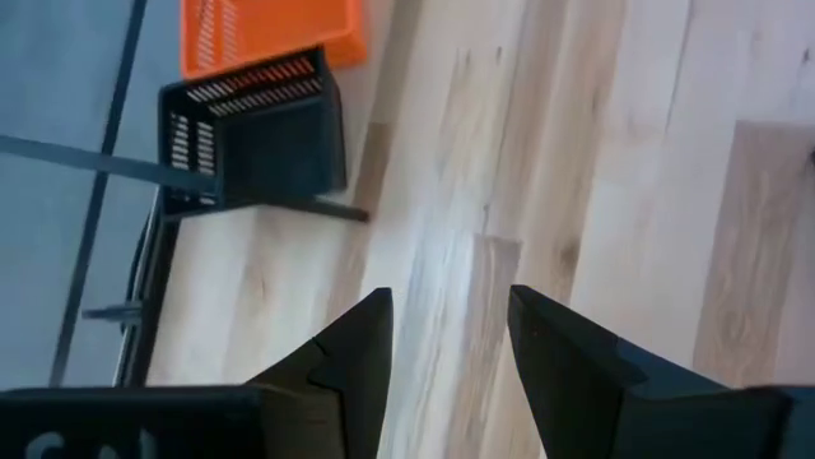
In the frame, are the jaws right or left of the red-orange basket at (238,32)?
Right
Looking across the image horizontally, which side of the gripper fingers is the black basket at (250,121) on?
Left
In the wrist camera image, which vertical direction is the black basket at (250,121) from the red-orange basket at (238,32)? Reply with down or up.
Down
